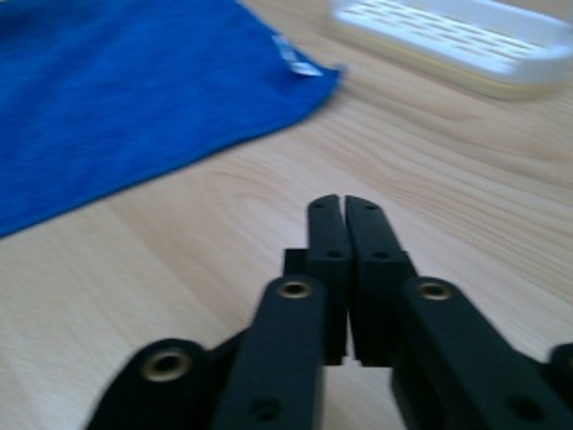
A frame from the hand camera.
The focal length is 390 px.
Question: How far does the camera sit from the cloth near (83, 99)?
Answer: It's 247 millimeters away.

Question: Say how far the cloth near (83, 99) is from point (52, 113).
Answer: Approximately 20 millimeters.

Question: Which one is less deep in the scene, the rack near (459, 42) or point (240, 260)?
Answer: Point (240, 260), it seems.

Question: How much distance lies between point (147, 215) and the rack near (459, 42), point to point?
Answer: approx 216 millimeters

